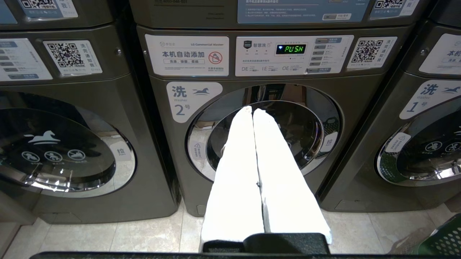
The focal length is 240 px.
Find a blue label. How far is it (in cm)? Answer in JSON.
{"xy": [264, 12], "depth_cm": 49.1}
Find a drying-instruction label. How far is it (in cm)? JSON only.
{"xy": [189, 56], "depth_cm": 56.0}
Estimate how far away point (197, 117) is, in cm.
71.1
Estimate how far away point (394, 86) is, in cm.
69.6
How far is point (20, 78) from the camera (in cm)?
56.7
